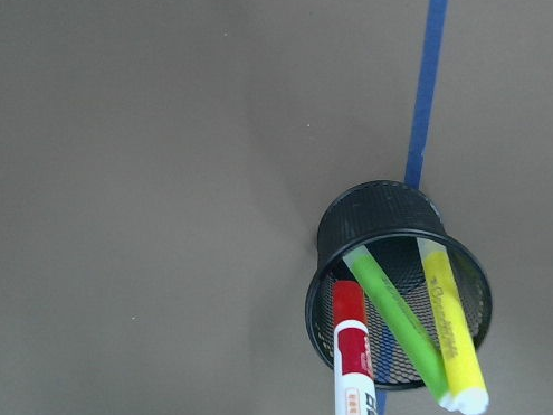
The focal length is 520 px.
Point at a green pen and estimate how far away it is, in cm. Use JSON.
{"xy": [403, 323], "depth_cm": 26.0}
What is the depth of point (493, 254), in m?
0.338
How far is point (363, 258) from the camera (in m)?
0.292
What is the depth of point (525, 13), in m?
0.285
